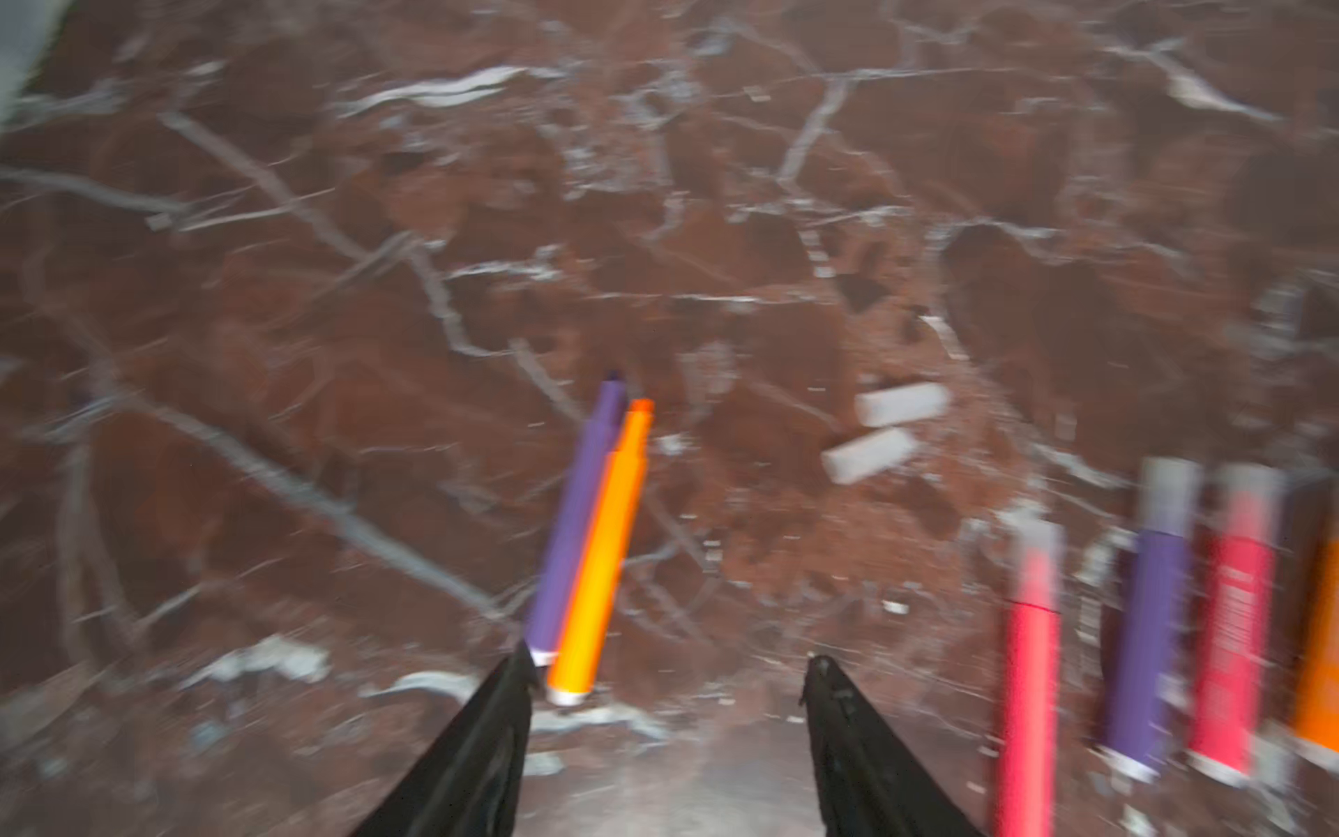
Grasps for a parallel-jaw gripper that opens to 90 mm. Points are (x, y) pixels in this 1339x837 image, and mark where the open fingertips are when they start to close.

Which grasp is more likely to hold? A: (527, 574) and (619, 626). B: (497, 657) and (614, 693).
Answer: A

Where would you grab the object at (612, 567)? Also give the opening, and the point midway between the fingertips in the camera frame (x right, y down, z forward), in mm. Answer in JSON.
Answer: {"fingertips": [[538, 511], [649, 541]], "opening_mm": 52, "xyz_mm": [-33, 46, 213]}

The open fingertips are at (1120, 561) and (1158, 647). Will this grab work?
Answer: No

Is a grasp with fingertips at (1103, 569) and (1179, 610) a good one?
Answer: Yes

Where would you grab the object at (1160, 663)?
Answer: [[1101, 586], [1176, 622]]

